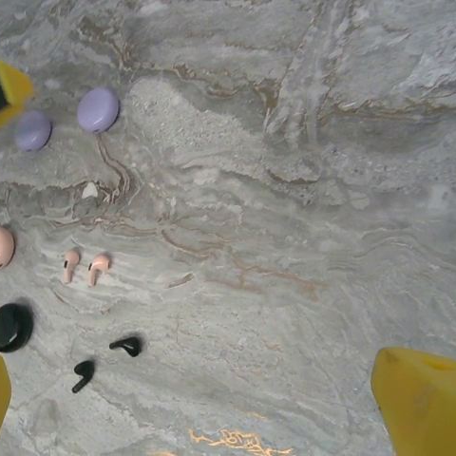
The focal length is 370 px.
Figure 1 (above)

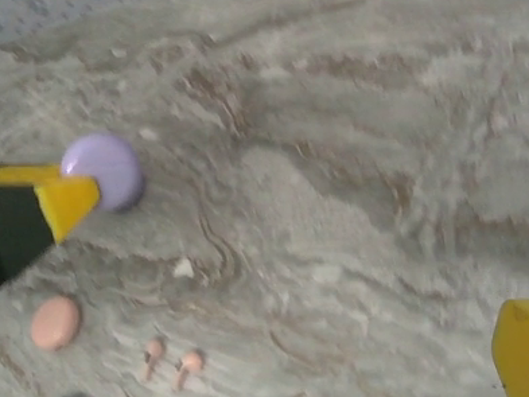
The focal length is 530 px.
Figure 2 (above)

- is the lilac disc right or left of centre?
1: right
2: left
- 2
